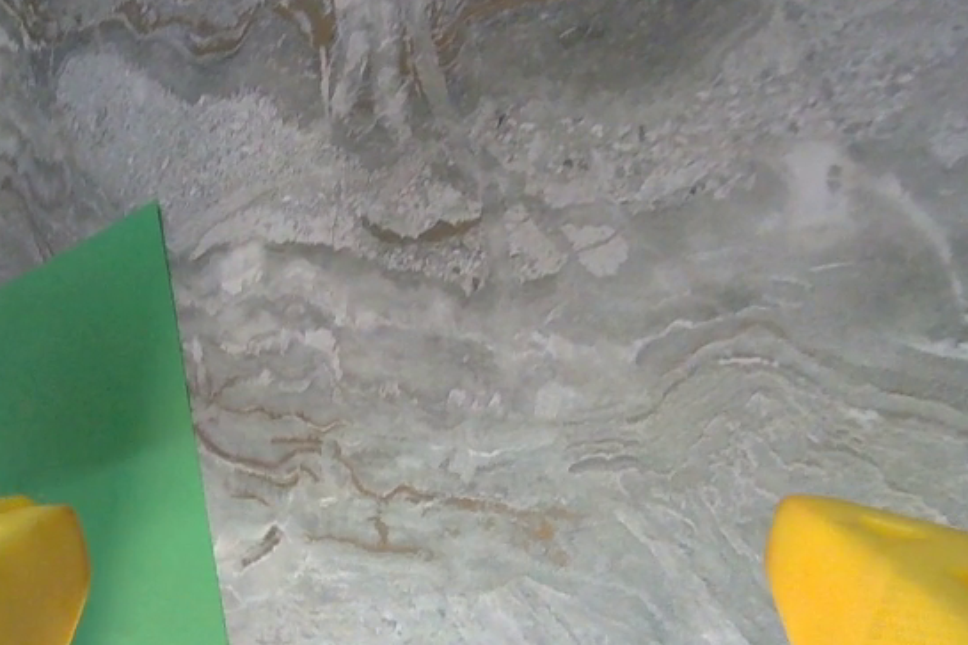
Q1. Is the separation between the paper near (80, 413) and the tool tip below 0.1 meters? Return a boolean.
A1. False

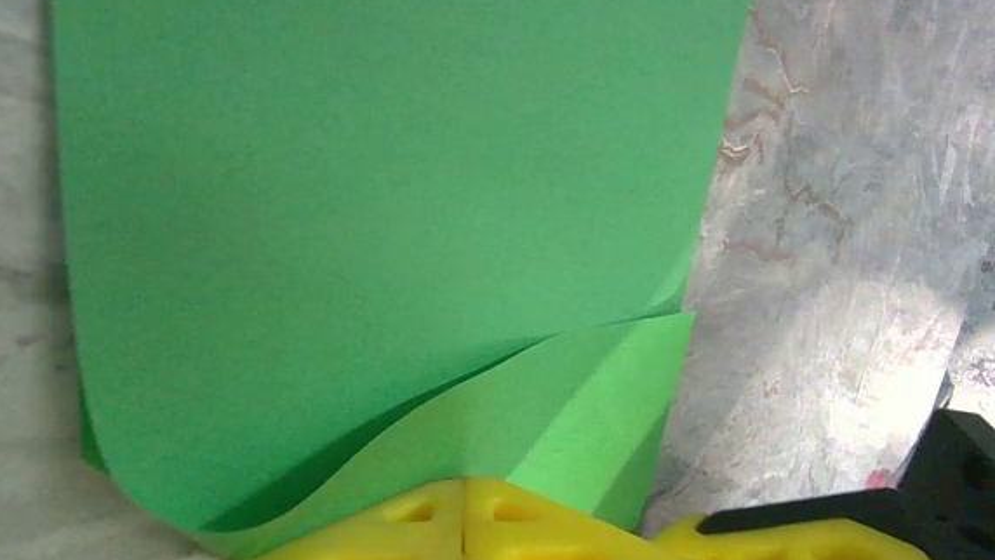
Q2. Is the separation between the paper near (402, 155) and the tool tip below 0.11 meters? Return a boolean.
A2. True

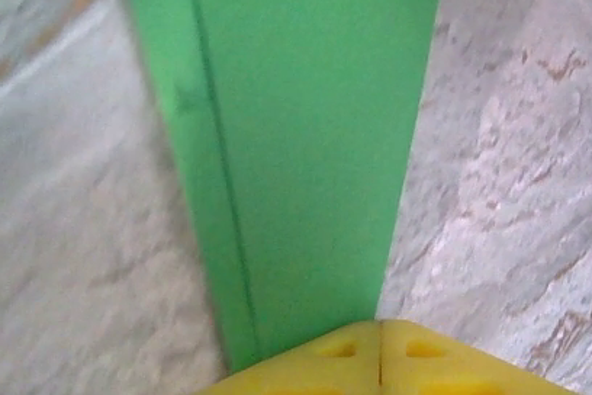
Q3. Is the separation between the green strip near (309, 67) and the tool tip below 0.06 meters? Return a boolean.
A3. True

